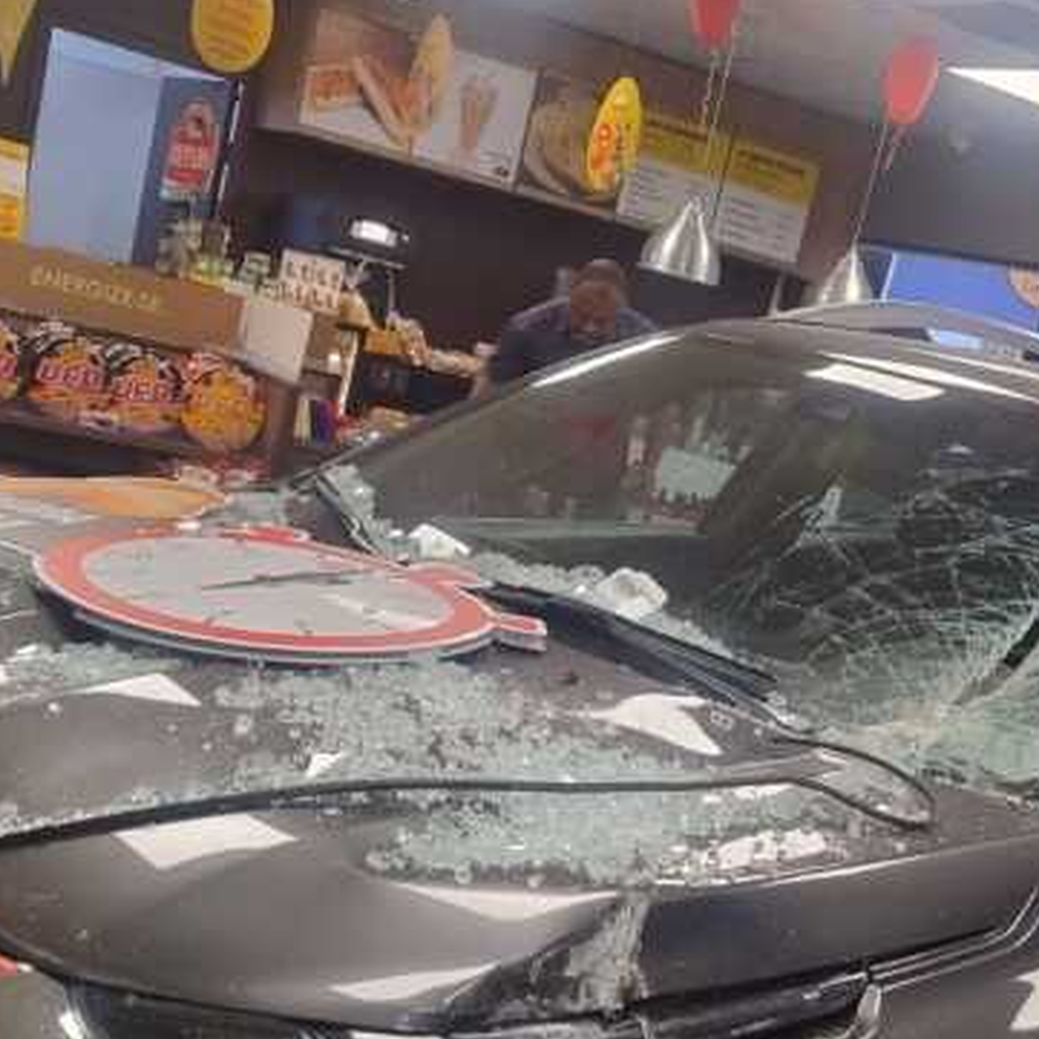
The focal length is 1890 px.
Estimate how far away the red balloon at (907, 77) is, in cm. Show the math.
Edge pixels: (921, 39), (897, 127)
Real span ≈ 37.6 cm
Span in the image = √((921 - 897)² + (127 - 39)²) = 91 px
Distance = focal length × real span / span in the image = 1890 × 37.6 / 91 = 780.9 cm
